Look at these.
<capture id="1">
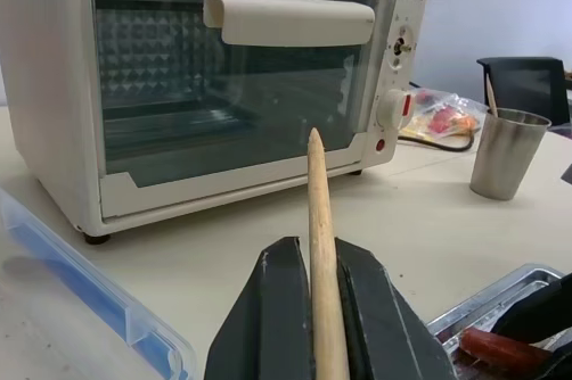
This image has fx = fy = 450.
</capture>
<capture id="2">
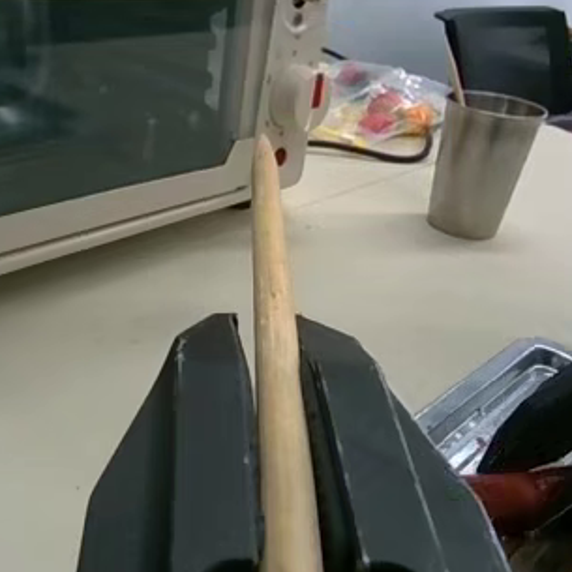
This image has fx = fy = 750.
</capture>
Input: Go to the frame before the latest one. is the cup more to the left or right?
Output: right
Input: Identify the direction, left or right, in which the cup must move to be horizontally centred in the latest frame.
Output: left
